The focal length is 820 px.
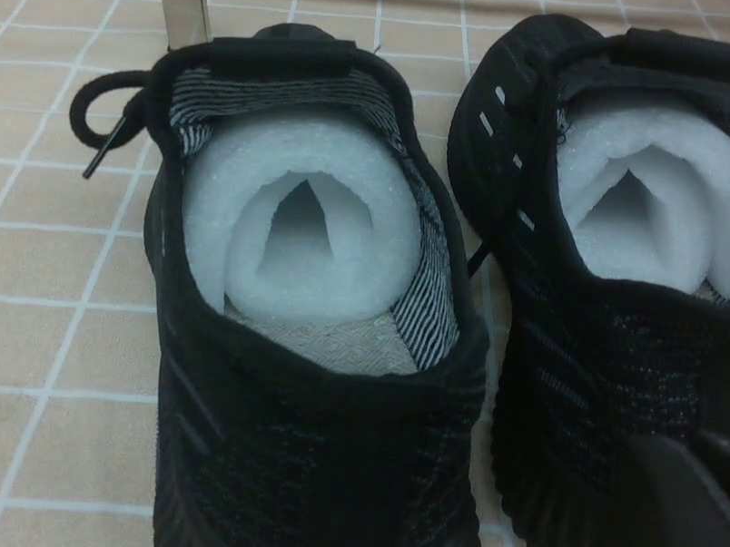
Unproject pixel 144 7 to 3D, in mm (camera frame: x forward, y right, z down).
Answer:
(451, -120, -145)

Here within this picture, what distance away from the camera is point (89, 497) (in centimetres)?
23.3

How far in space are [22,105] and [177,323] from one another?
9.35 inches

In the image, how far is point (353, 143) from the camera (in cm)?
22.1

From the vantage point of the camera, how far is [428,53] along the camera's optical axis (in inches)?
17.02

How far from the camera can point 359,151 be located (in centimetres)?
22.2

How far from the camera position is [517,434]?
23.0cm

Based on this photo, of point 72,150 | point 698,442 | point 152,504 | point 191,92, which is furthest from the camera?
point 72,150

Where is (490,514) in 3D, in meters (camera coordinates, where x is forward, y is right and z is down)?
(0.235, 0.036, 0.070)

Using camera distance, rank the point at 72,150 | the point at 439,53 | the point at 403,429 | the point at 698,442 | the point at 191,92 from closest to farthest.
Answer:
1. the point at 698,442
2. the point at 403,429
3. the point at 191,92
4. the point at 72,150
5. the point at 439,53

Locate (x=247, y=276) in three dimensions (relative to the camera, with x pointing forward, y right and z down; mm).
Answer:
(245, -35, 1)

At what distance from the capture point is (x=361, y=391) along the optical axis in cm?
14.5

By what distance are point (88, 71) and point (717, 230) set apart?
294 millimetres

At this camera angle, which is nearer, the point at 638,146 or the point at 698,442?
the point at 698,442

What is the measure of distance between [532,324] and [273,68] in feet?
0.314

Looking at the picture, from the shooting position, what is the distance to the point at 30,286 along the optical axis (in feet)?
0.959

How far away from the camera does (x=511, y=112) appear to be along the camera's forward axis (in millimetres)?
293

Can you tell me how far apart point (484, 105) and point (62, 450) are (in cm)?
19.9

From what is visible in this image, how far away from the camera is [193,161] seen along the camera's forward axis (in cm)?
22.0

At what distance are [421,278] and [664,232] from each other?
0.086m

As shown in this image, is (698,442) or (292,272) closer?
(698,442)

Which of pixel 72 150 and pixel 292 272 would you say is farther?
pixel 72 150

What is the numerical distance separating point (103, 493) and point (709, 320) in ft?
0.553
